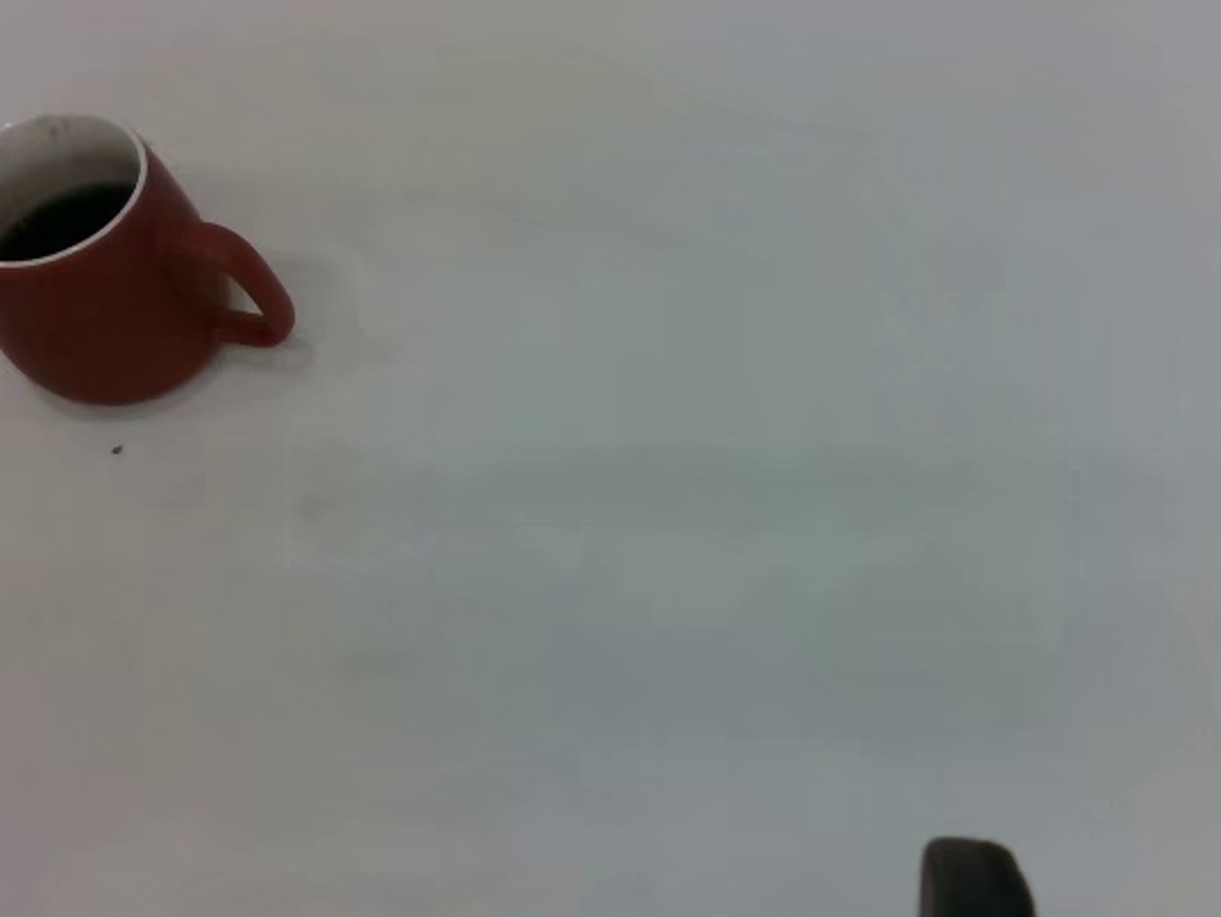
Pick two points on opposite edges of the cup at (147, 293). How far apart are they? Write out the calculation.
True span ≈ 10.6 cm
Opposite edges: (147, 144), (147, 400)
Span in the image = 400 − 144 = 256 px
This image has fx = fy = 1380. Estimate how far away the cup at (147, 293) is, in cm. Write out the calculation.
Depth = focal length × true span / span in the image = 1380 × 10.6 / 256 = 57.1 cm
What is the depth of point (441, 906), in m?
0.474
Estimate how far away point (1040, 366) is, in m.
0.589
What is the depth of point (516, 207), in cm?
63.5
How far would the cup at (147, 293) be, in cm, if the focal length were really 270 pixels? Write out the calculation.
Depth = focal length × true span / span in the image = 270 × 10.6 / 256 = 11.2 cm
